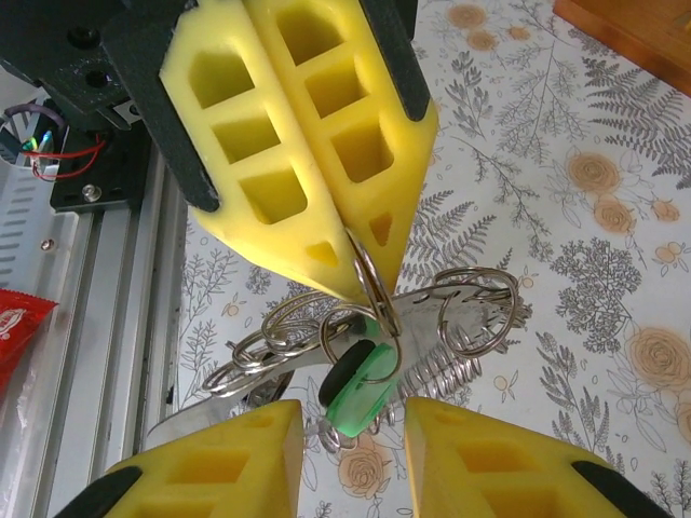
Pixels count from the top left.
Input: Robot, how far forward along the approach axis is the small green-headed key located at (358, 386) from your fingertips (millimeters)?
Output: 8 mm
Input: Gripper needs to face the small green-headed key located at (358, 386). What's the shift across and up/down (millimeters)?
Output: Right by 1 mm, up by 2 mm
